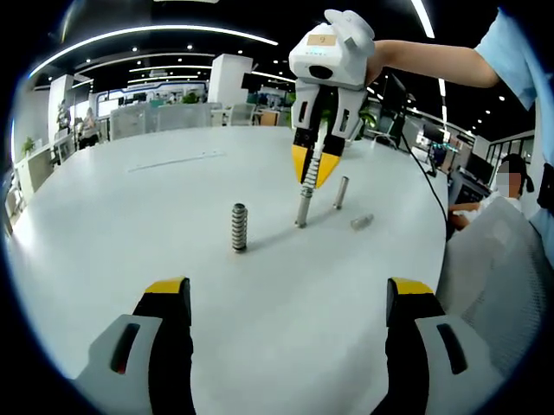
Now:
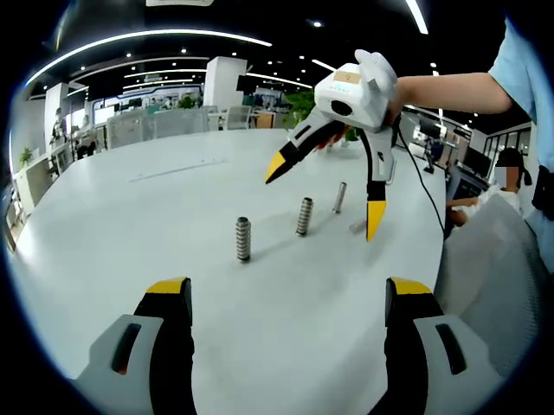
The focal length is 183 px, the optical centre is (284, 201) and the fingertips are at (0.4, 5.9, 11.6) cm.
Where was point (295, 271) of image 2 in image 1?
[293, 264]
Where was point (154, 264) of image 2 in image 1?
[150, 254]
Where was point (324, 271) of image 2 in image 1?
[323, 266]
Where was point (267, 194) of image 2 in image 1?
[268, 186]
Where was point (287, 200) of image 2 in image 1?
[288, 193]
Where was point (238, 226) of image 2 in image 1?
[234, 212]
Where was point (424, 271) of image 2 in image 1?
[426, 271]
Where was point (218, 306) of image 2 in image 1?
[214, 299]
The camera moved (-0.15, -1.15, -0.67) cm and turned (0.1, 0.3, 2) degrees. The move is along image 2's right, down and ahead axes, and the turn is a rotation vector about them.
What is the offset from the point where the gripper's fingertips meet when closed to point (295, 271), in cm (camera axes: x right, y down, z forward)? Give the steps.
In image 1: (293, 264)
Lens distortion: small
Corrected for the turn = (293, 264) rotated by (-0.1, -0.3, -2) degrees = (294, 264)
Parallax in y = 264 - 271 = -7 px, too small to triangulate
Depth by eye ≈ 20.5 cm
Right of the camera ≈ 1.3 cm
Down from the camera ≈ 8.2 cm
Offset = (right, down, depth) - fingertips = (1.3, 8.2, 20.5) - (0.4, 5.9, 11.6) = (0.9, 2.3, 8.9) cm
Between the fingers? no
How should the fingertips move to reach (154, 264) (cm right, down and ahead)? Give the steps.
In image 1: (150, 254)
Lens distortion: too large to triangulate
Depth by eye ≈ 17.4 cm
Right of the camera ≈ -16.0 cm
Down from the camera ≈ 7.7 cm
Offset = (right, down, depth) - fingertips = (-16.0, 7.7, 17.4) - (0.4, 5.9, 11.6) = (-16.4, 1.8, 5.8) cm
Between the fingers? no
